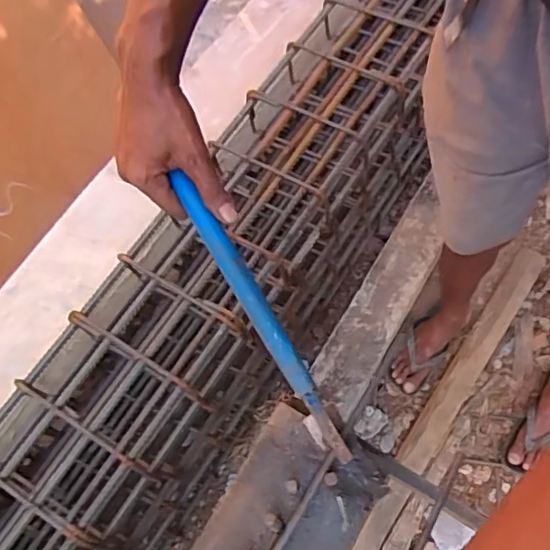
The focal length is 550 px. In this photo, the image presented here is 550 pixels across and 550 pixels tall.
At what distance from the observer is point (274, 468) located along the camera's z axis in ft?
1.584

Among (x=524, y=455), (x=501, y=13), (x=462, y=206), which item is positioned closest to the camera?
(x=501, y=13)

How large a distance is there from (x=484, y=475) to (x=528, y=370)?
10.83 inches

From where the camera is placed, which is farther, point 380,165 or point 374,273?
point 374,273

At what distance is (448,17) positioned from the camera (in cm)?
63.0

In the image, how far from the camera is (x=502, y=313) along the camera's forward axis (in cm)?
126.8

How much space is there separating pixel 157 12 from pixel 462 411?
1022 millimetres

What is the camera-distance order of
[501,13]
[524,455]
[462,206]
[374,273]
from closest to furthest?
[501,13] < [462,206] < [524,455] < [374,273]

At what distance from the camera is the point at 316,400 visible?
46.5 cm

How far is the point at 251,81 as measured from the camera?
126.2 centimetres

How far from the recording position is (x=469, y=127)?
69.6 cm

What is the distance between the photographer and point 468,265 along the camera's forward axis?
39.06 inches

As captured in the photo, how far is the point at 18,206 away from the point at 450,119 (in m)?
1.186

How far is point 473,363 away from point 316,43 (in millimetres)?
782

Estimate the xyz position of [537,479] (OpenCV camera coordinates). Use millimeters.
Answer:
(138, 107, 260)

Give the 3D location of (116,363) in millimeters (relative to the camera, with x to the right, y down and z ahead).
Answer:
(-290, 178, 1069)

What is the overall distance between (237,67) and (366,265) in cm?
53.4

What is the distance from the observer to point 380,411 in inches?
49.91

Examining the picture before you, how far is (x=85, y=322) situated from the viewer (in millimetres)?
906

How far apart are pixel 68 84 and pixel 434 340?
1093 mm

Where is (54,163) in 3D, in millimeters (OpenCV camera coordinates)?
(-555, -270, 1555)

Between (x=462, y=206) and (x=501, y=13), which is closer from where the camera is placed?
(x=501, y=13)
